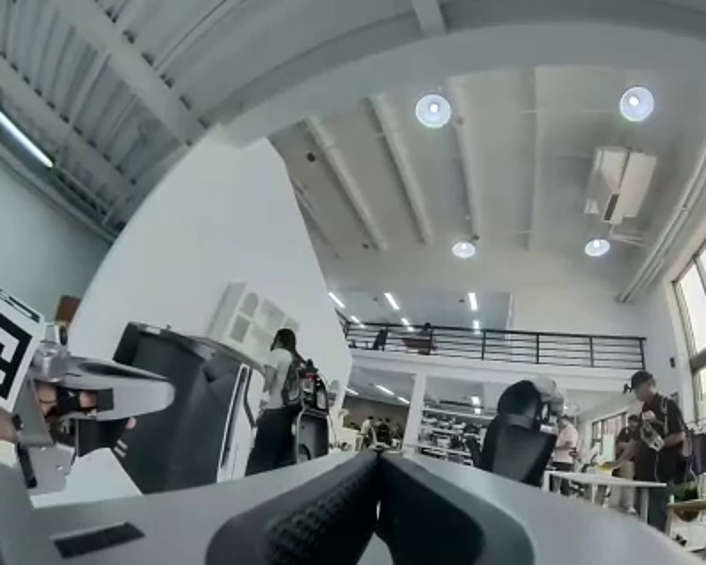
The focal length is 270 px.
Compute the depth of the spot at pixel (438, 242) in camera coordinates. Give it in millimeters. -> ~7376 mm
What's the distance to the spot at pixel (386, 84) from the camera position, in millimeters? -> ~1218 mm
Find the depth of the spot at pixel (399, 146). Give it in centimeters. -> ~527.0 cm
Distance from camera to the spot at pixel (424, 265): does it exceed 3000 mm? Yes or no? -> yes
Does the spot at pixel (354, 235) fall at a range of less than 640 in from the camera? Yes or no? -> yes
